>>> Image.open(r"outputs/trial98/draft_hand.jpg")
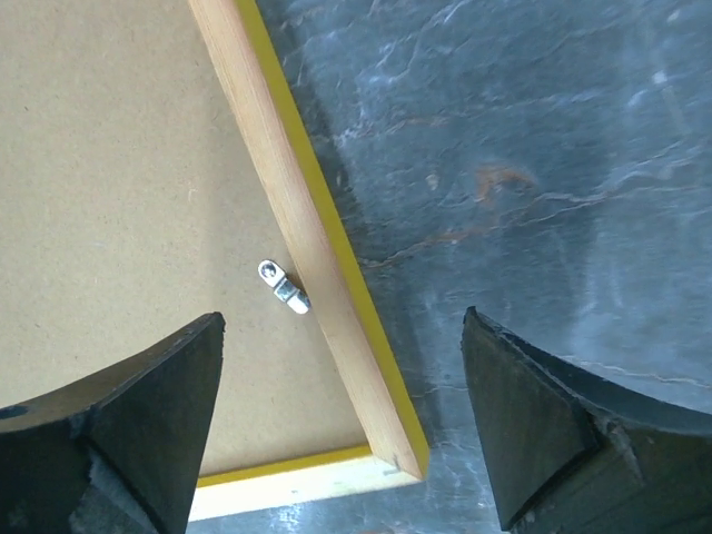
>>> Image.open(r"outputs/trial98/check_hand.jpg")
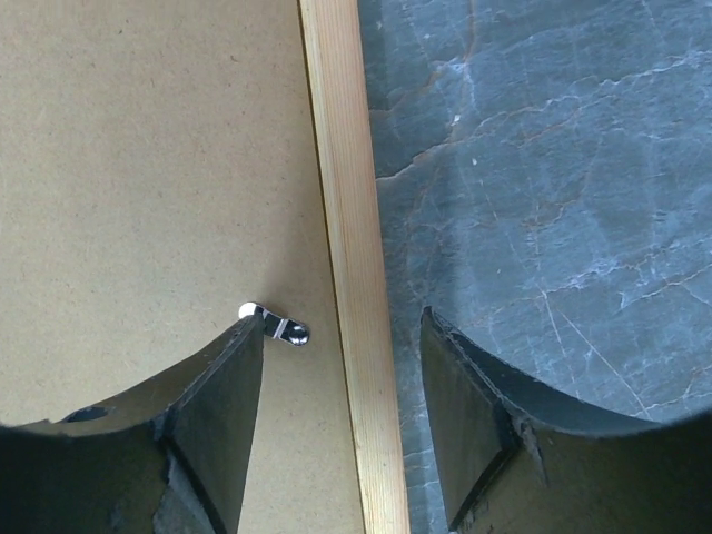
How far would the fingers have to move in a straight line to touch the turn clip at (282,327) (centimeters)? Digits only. 2.4
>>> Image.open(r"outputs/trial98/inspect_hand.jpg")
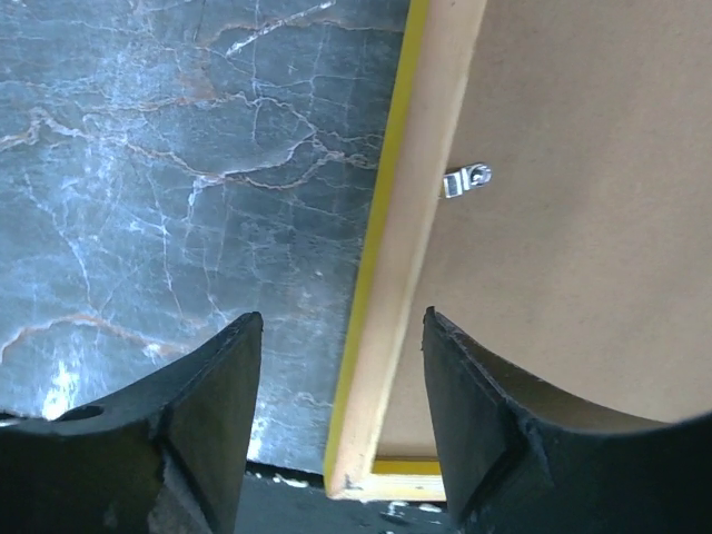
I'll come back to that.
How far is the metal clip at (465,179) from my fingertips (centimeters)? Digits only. 6.2
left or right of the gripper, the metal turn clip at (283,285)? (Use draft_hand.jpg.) left
